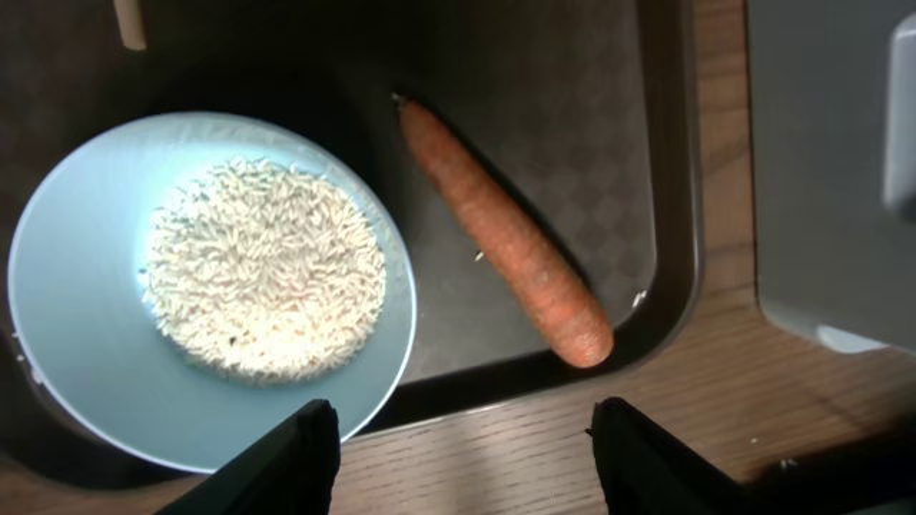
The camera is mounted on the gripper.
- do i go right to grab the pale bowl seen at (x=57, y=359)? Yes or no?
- no
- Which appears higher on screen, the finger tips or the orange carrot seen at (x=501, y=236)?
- the orange carrot seen at (x=501, y=236)
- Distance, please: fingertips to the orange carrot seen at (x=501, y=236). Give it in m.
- 0.091 meters
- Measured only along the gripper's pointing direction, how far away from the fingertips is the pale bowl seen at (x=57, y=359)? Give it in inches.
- 1.8 inches
